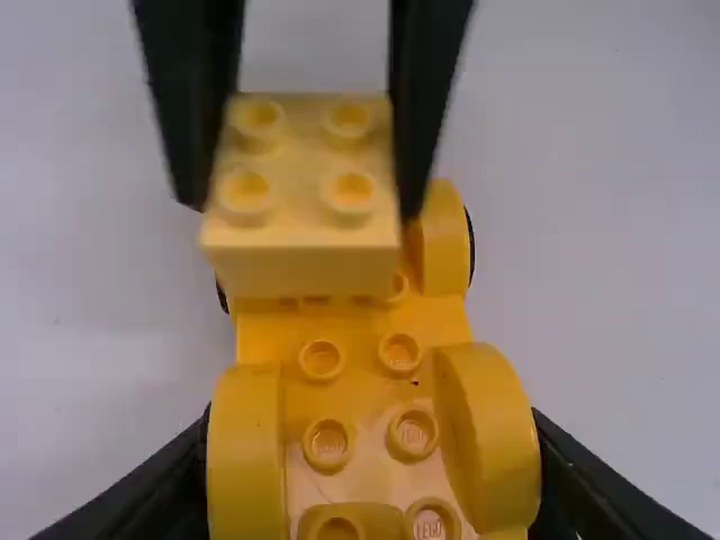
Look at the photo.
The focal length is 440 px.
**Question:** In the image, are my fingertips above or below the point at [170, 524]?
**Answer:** above

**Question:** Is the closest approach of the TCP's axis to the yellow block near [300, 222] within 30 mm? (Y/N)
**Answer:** N

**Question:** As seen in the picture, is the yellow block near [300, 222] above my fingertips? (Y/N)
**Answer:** Y

